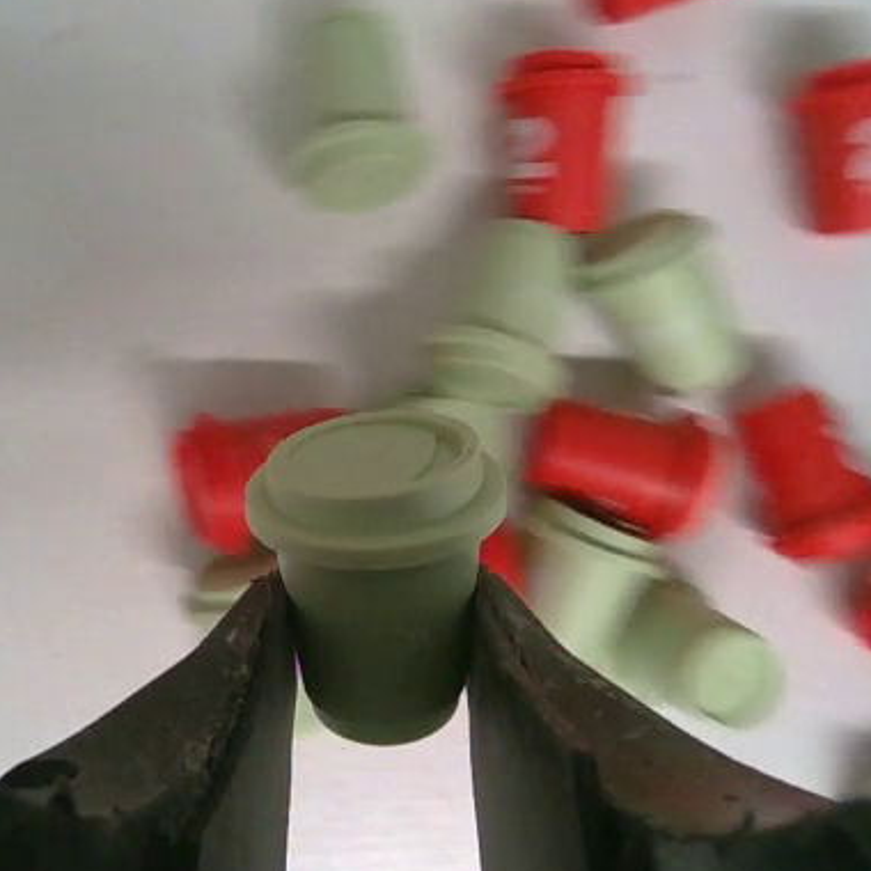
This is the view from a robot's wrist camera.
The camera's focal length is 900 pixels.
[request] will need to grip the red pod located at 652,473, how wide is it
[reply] 2.7 cm
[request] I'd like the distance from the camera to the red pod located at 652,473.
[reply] 22.6 cm
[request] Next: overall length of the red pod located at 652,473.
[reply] 4.8 cm
